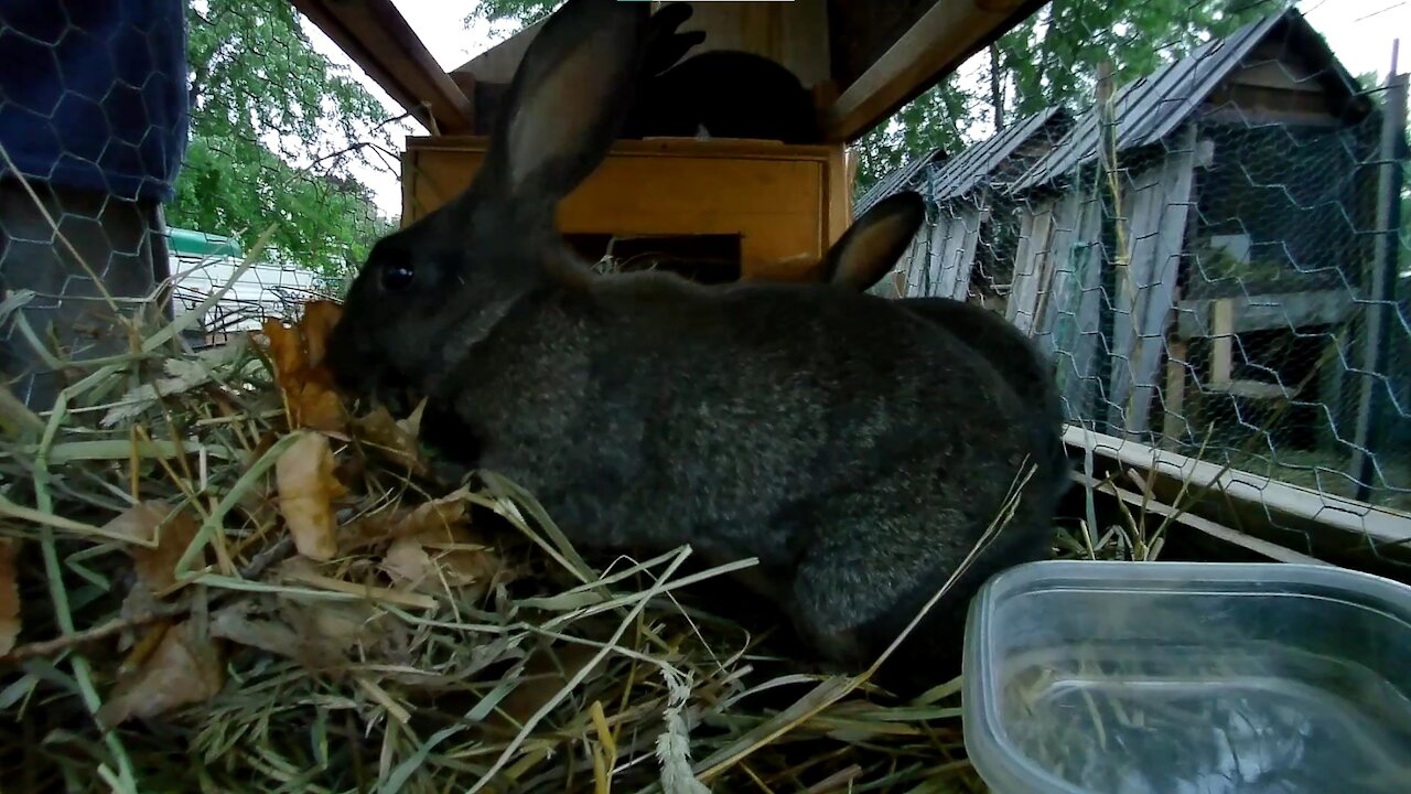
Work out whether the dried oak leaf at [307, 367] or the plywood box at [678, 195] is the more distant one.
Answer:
The plywood box
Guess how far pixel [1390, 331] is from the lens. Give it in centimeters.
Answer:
About 68.7 cm
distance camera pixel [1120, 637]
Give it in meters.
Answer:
About 0.618 m
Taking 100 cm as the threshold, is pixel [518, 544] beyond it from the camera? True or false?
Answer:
False
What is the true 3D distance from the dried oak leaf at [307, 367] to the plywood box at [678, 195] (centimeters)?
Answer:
About 47.6 cm
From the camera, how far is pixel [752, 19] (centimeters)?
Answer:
About 134.6 cm
